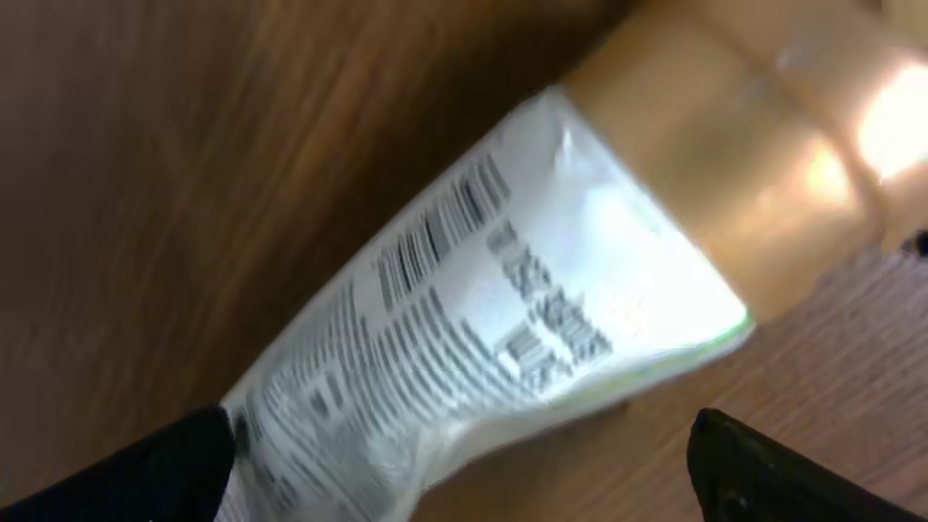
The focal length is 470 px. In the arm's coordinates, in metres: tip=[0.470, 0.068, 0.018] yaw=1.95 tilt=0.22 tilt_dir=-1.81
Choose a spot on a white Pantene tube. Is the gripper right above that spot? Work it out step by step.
White Pantene tube: pixel (645, 215)
Going straight down, the gripper lands at: (478, 365)
Offset right in the picture ≈ 0.030 m
Offset up in the picture ≈ 0.047 m
Picture right, in the arm's axes = (cos(yaw), sin(yaw)) = (cos(1.95), sin(1.95)) = (-0.370, 0.929)
Picture up, in the arm's axes = (-sin(yaw), cos(yaw)) = (-0.929, -0.370)
Move = offset right × picture right + offset up × picture up = 0.030 × (-0.370, 0.929) + 0.047 × (-0.929, -0.370) = (-0.055, 0.010) m
Target = tip + move = (0.470, 0.068) + (-0.055, 0.010) = (0.415, 0.078) m
Length of the move = √((-0.055)² + 0.010²) = 0.056 m
Lined up (within 0.02 m)? 0.056 ≥ 0.02, so no
